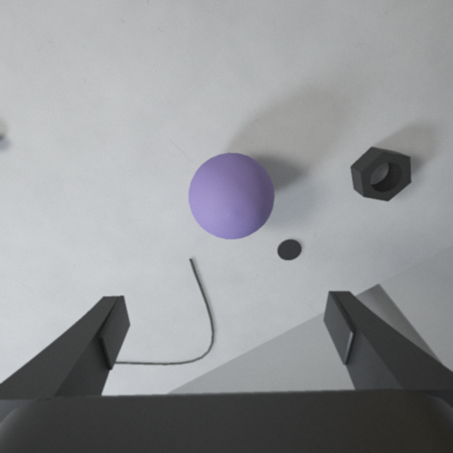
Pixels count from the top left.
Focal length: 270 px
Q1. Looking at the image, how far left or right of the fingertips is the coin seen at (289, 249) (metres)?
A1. Estimate: 0.064 m to the right.

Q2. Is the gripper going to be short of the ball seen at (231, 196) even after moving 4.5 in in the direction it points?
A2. no

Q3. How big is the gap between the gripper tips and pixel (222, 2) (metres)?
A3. 0.199 m, roughly.

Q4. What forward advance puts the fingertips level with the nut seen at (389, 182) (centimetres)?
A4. It's 12.9 cm.

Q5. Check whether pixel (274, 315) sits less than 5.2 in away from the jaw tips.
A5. no

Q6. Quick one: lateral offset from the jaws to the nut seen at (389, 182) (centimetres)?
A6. 14.1 cm to the right.

